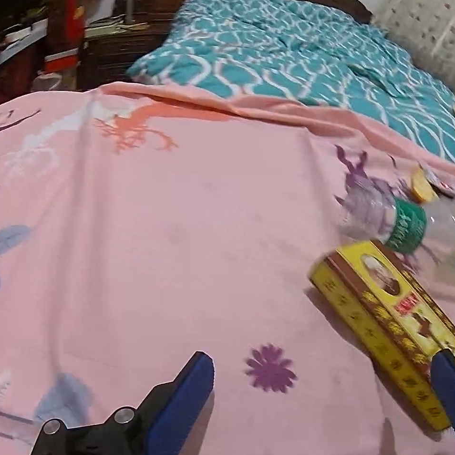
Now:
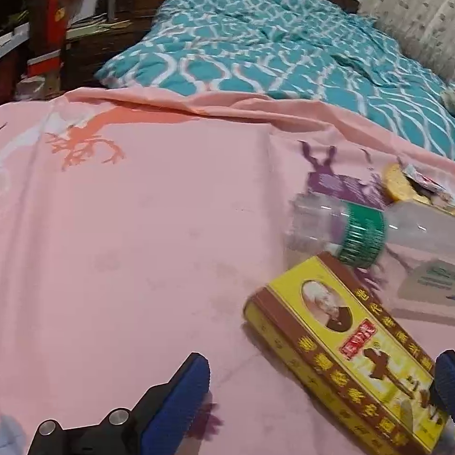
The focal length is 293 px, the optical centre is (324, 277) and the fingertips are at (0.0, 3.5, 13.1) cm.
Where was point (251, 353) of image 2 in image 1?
[316, 315]
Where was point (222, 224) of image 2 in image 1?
[280, 210]
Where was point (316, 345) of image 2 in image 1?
[377, 299]
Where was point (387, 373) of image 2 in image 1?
[430, 334]
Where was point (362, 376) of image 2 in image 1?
[412, 331]
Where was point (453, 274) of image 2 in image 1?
out of view
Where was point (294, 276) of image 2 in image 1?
[354, 250]
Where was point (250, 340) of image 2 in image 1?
[314, 304]
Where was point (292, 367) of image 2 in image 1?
[351, 323]
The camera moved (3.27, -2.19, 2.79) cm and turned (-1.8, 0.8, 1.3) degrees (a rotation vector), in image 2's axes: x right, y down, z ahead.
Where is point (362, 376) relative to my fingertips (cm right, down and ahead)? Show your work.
Same point in image 1: (412, 331)
Lens distortion: small
With the camera's turn undone = (412, 331) rotated by (1.8, -0.8, -1.3) degrees = (408, 319)
Shift in y = 319 - 376 = -57 px
Pixels from centre = 319 - 277 = 42 px
Depth = (focal length * move down - pixels from centre * move ahead) / shift = (293 * (-2.19) - 42 * 2.79) / (-57) = (-641.67 - 117.18) / (-57) = -758.85 / (-57) = 13.3 cm
Right of the camera ≈ 1.8 cm
Down from the camera ≈ 4.7 cm
From the fingertips = (right, down, depth) - fingertips = (1.8, 4.7, 13.3) - (0.0, 3.5, 13.1) = (1.8, 1.2, 0.2) cm
Would the fingertips close on that exact spot? maybe
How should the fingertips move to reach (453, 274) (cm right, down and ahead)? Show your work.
Same point in image 1: out of view, so can't triangulate
Depth by eye ≈ 18.7 cm
Right of the camera ≈ 8.8 cm
Down from the camera ≈ -0.2 cm
From the fingertips = (right, down, depth) - fingertips = (8.8, -0.2, 18.7) - (0.0, 3.5, 13.1) = (8.8, -3.7, 5.6) cm
Would the fingertips close on that exact spot? no
